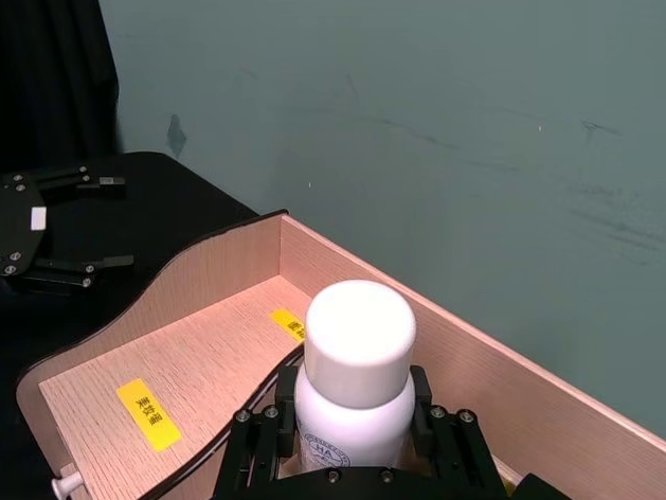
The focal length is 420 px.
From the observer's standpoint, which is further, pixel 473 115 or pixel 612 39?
pixel 473 115

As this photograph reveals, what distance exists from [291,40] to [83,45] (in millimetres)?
539

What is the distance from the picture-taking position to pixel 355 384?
12.1 cm

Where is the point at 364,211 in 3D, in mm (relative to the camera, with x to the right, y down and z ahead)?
(35, -42, 458)

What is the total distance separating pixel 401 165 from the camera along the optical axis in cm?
40.3

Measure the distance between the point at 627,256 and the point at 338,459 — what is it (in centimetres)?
26.6

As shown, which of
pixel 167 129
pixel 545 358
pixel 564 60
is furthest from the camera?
pixel 167 129

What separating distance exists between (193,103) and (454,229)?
46.6 centimetres

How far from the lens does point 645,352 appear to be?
30.2cm

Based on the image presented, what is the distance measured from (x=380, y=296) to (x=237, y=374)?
0.149m

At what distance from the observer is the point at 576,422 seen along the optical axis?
19.2 cm

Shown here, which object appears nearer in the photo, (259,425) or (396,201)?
(259,425)

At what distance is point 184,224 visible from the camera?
1.838 feet

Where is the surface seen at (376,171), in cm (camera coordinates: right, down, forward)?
(4.4, -8.1, 42.7)

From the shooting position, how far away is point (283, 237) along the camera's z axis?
31.6 cm

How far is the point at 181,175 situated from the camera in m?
0.691

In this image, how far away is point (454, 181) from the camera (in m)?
0.367

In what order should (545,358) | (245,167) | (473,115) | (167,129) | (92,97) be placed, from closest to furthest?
(473,115)
(545,358)
(245,167)
(167,129)
(92,97)

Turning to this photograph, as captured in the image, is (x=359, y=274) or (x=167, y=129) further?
(x=167, y=129)

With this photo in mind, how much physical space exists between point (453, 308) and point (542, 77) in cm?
21.9

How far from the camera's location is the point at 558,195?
12.20 inches

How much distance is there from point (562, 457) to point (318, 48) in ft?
1.327

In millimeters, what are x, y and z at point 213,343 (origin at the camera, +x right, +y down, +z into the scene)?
(-77, 60, 268)
